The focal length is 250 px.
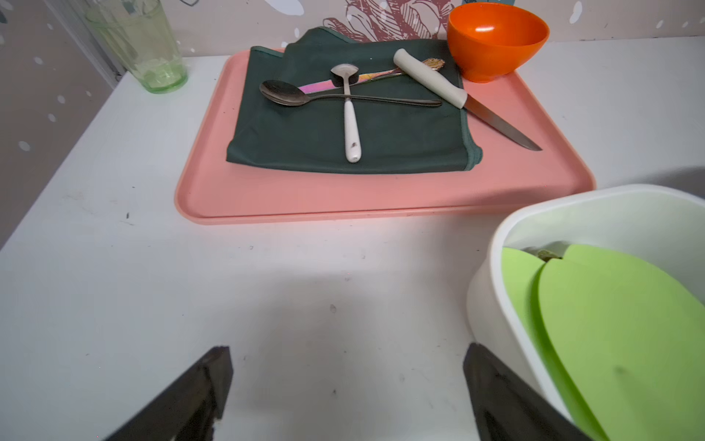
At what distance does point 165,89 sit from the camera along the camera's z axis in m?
0.319

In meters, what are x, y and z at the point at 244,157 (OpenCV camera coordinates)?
(-0.100, -0.052, 0.240)

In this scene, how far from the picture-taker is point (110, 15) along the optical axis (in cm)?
28.6

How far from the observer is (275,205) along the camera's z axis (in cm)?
22.3

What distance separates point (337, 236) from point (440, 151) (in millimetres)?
134

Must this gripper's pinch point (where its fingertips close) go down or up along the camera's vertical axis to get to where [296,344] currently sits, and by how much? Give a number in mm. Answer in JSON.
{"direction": "down", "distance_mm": 31}

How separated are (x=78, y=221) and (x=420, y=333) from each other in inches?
11.95

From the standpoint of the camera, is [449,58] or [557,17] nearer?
[449,58]

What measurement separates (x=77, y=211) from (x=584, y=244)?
0.421 metres

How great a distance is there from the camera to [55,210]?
227 mm

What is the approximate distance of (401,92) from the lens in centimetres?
30.4

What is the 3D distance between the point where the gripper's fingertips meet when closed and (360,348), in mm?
77

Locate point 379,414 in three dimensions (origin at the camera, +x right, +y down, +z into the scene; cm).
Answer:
(1.8, 11.0, 14.6)

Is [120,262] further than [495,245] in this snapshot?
Yes

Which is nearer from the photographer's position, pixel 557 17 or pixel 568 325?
pixel 568 325

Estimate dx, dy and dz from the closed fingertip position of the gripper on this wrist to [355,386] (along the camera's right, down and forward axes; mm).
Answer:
(5, 49, 59)

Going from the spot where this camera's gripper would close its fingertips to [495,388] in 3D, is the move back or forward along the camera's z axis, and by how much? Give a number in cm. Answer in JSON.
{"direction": "back", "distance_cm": 1.8}

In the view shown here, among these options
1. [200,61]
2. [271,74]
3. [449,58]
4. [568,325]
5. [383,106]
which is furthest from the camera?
[200,61]

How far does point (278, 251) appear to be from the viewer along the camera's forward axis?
0.203 m

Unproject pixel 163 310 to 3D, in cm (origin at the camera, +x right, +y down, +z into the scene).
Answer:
(-13.3, 6.5, 17.9)

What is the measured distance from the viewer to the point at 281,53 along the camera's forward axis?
0.345 m

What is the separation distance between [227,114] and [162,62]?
103 millimetres

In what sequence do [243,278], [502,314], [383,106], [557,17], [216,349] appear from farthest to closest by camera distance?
[557,17]
[383,106]
[243,278]
[502,314]
[216,349]

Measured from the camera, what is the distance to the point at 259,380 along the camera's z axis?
0.512 feet

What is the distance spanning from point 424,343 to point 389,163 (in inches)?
5.86

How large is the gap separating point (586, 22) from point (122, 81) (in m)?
0.736

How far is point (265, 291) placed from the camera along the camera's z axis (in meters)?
0.185
